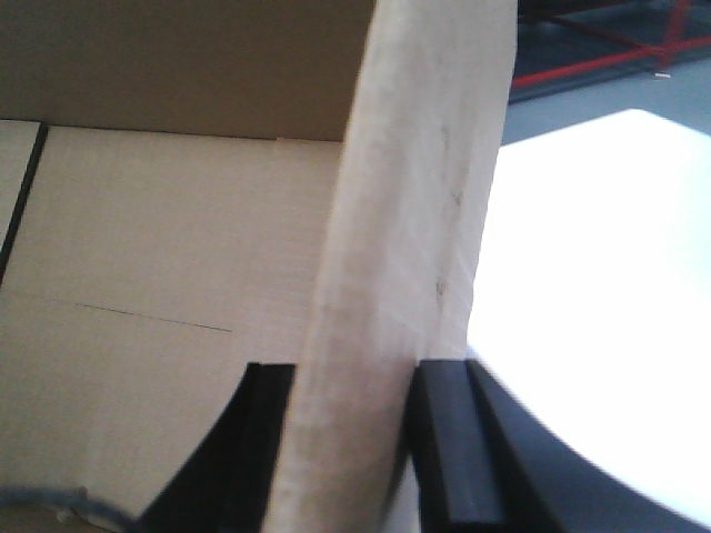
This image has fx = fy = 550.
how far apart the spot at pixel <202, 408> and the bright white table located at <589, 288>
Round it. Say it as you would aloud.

fifty-one centimetres

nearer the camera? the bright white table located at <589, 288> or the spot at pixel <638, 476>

the spot at pixel <638, 476>

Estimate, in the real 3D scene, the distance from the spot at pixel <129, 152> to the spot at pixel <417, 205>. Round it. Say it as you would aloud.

thirty-four centimetres

